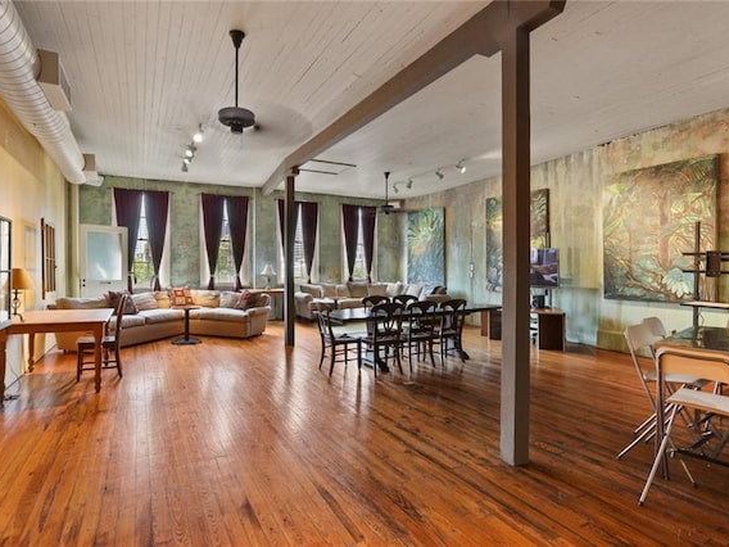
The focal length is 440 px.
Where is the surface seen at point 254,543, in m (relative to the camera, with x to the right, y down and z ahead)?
(-0.55, 1.36, 2.21)

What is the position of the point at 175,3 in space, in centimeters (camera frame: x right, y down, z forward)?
(-138, -197, 323)

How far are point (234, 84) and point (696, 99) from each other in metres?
5.26

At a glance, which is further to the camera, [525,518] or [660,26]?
[660,26]

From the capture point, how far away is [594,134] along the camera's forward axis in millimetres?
6345

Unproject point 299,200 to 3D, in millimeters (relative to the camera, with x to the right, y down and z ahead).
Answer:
(-1689, -1896, 11491)

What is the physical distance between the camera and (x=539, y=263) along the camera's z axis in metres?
7.60

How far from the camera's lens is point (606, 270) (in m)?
6.91

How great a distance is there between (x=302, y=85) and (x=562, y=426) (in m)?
4.18

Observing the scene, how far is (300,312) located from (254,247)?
201 centimetres

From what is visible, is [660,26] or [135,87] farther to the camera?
[135,87]

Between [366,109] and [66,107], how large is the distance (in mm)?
2941

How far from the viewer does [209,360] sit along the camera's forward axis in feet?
21.3

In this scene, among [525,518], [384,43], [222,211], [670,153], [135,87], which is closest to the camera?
[525,518]

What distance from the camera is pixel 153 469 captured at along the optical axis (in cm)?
303

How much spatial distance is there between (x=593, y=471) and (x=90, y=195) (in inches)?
407

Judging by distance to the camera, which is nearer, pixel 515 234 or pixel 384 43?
pixel 515 234

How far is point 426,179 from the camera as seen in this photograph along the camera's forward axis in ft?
31.9

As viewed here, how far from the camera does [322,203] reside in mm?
11823

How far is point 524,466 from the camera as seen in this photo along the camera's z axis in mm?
2999

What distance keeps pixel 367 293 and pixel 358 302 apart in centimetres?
81

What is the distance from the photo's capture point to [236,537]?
226cm

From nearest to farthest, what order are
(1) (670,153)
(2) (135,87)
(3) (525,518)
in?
(3) (525,518) → (2) (135,87) → (1) (670,153)
